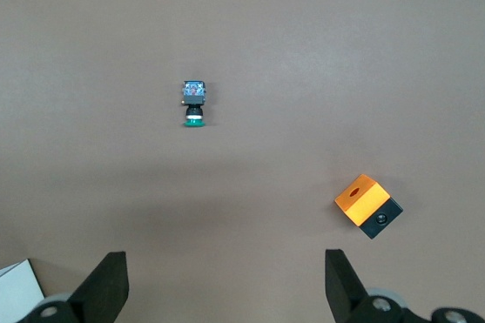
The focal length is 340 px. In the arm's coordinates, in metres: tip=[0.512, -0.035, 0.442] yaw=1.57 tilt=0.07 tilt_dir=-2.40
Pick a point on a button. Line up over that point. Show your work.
Button: pixel (195, 103)
Where the gripper would land: (251, 149)
Offset right in the image ≈ -0.095 m
Offset up in the image ≈ 0.085 m
Image right, in the arm's axes = (cos(yaw), sin(yaw)) = (cos(1.57), sin(1.57)) = (0.001, 1.000)
Image up, in the arm's axes = (-sin(yaw), cos(yaw)) = (-1.000, 0.001)
Move = offset right × image right + offset up × image up = -0.095 × (0.001, 1.000) + 0.085 × (-1.000, 0.001) = (-0.085, -0.095) m
New position = tip + move = (0.512, -0.035) + (-0.085, -0.095) = (0.427, -0.130) m
Length of the move = √((-0.085)² + (-0.095)²) = 0.127 m
Lined up already (within 0.02 m)? 0.127 ≥ 0.02, so no
